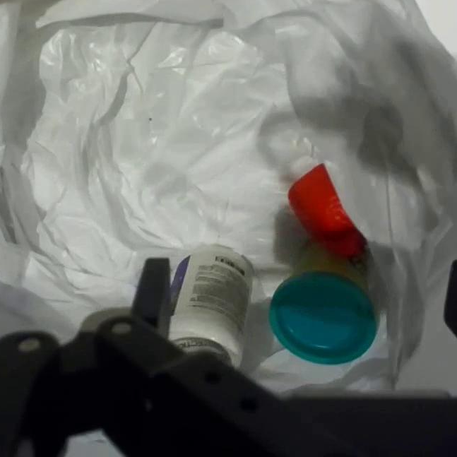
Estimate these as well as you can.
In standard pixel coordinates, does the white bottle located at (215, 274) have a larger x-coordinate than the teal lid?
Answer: no
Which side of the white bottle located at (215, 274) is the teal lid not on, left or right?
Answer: left
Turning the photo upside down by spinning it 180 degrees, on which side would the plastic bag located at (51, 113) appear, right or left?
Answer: right
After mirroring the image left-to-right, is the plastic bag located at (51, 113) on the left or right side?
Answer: right
